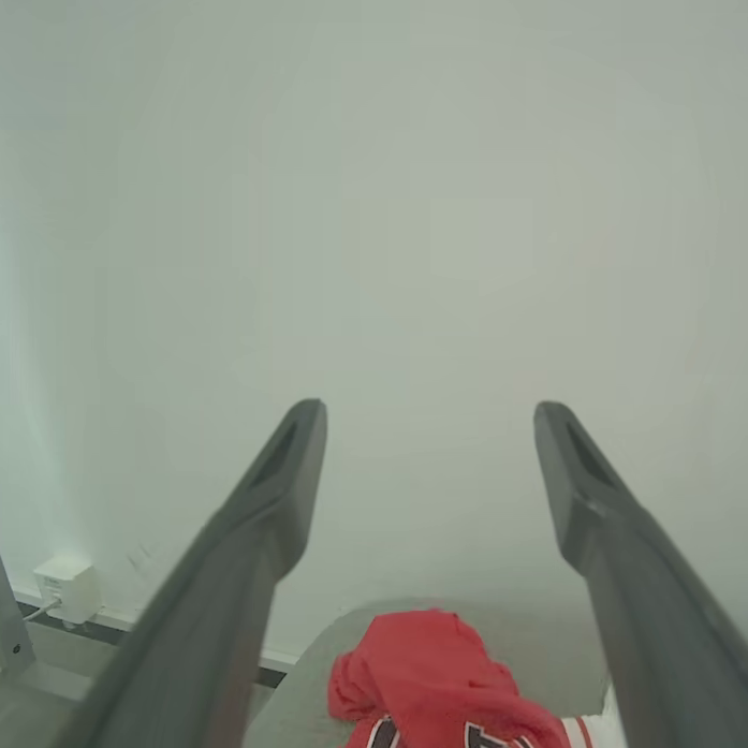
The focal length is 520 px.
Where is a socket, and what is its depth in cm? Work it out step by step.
Pixel: (70, 594)
Endpoints: (59, 555), (79, 625)
Span in pixels = √((79 - 59)² + (625 - 555)²) = 73 px
Physical span ≈ 12.1 cm
Distance = focal length × physical span / span in pixels = 520 × 12.1 / 73 = 86.2 cm
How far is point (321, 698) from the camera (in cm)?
38.9
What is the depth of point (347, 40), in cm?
52.8
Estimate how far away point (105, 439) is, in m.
0.78
